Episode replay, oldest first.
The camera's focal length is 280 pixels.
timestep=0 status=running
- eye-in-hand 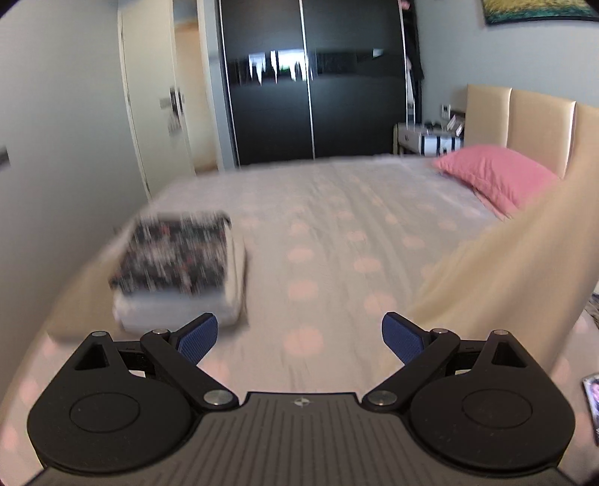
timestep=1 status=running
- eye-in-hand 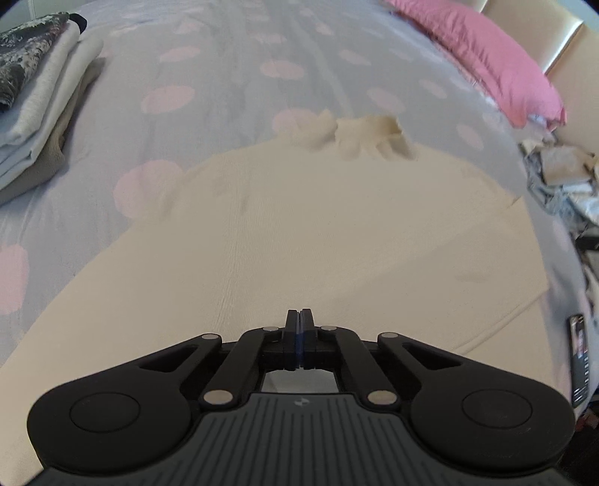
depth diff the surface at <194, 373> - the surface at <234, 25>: -35.3cm.
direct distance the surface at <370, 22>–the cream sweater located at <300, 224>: 79.9cm.
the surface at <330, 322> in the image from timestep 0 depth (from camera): 51.6cm.
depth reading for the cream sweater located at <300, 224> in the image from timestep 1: 23.8cm.
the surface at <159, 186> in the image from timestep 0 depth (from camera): 217.6cm.
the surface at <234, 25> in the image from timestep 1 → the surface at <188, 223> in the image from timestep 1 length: 48.8cm.
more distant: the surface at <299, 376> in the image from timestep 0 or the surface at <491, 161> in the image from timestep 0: The surface at <491, 161> in the image from timestep 0.
